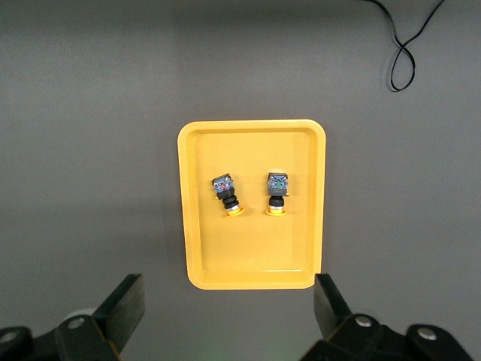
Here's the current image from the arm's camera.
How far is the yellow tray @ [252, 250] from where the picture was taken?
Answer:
Somewhere near 59.3 centimeters.
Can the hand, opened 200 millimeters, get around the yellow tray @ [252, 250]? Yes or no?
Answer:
no
